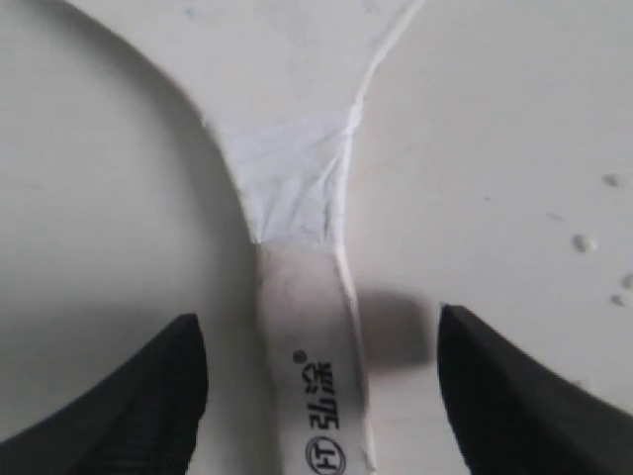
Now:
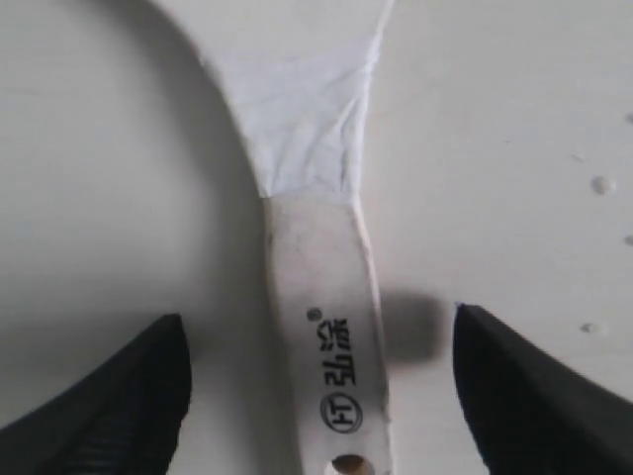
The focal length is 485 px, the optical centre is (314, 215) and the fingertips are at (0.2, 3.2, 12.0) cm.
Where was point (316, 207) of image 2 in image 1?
[301, 254]
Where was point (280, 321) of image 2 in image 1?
[268, 359]
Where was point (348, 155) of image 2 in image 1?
[331, 208]
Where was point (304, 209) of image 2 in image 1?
[291, 255]
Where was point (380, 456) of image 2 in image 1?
out of view
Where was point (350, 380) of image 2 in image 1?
[334, 424]
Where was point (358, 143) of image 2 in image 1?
[340, 197]
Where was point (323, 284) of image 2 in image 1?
[308, 327]
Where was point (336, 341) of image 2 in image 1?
[321, 385]
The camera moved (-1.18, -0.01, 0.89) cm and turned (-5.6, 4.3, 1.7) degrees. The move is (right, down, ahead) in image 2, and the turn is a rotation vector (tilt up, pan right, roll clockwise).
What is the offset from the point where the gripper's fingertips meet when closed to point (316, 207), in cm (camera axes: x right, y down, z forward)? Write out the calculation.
In image 1: (301, 254)
Lens distortion: small
Corrected for the turn = (301, 254) rotated by (5.6, -4.3, -1.7) degrees = (265, 207)
Shift in x = 265 - 316 = -51 px
Pixels from centre = 265 - 314 = -49 px
Depth = (focal length * move right - pixels from centre * move ahead) / shift = (485 * (-1.18) - (-49) * 0.89) / (-51) = (-572.3 - (-43.61)) / (-51) = -528.69 / (-51) = 10.4 cm
Right of the camera = (x - centre x) * depth / focal length = (316 - 314) * 10.4 / 485 = 0.0 cm
Down from the camera = (y - centre y) * depth / focal length = (207 - 215) * 10.4 / 485 = -0.2 cm
Offset = (right, down, depth) - fingertips = (0.0, -0.2, 10.4) - (0.2, 3.2, 12.0) = (-0.2, -3.4, -1.6) cm
If I closed now, would that point be between the fingertips? no
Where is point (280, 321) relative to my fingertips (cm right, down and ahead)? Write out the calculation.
In image 1: (268, 359)
Lens distortion: small
Corrected for the turn = (268, 359) rotated by (5.6, -4.3, -1.7) degrees = (236, 312)
Shift in x = 236 - 280 = -44 px
Pixels from centre = 236 - 314 = -78 px
Depth = (focal length * move right - pixels from centre * move ahead) / shift = (485 * (-1.18) - (-78) * 0.89) / (-44) = (-572.3 - (-69.42)) / (-44) = -502.88 / (-44) = 11.4 cm
Right of the camera = (x - centre x) * depth / focal length = (280 - 314) * 11.4 / 485 = -0.8 cm
Down from the camera = (y - centre y) * depth / focal length = (321 - 215) * 11.4 / 485 = 2.5 cm
Offset = (right, down, depth) - fingertips = (-0.8, 2.5, 11.4) - (0.2, 3.2, 12.0) = (-1.0, -0.7, -0.6) cm
If I closed now, would that point be between the fingertips? yes
